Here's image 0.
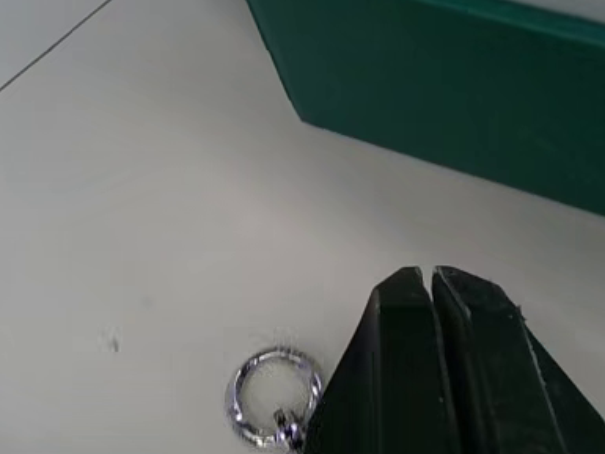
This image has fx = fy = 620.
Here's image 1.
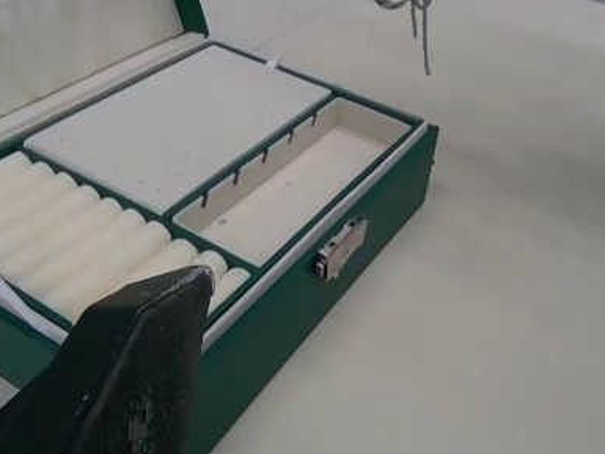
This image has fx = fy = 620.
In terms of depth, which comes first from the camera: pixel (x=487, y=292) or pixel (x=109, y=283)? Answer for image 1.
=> Looks like pixel (x=109, y=283).
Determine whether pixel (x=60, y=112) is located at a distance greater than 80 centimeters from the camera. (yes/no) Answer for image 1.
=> no
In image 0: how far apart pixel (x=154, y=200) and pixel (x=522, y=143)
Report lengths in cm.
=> They're about 8.9 centimeters apart.
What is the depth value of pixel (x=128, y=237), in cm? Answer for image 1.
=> Estimated at 27.0 centimeters.
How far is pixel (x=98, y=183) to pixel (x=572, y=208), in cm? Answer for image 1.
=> 27.5 centimeters or so.
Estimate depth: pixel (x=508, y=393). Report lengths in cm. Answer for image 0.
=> Maybe 6.2 centimeters.
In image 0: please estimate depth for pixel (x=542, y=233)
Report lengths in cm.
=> It's roughly 13.0 centimeters from the lens.
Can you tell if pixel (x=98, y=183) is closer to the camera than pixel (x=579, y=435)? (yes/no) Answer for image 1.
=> no
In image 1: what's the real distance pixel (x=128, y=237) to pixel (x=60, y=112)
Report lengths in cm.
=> It's about 10.6 centimeters.
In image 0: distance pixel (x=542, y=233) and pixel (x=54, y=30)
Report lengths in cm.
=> My estimate is 14.7 centimeters.
